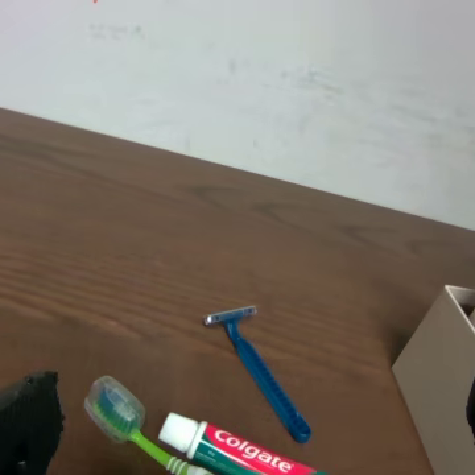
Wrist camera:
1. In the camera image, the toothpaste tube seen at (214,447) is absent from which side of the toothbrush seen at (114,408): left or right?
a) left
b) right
a
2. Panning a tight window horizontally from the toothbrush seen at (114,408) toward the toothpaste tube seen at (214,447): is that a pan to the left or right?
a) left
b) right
b
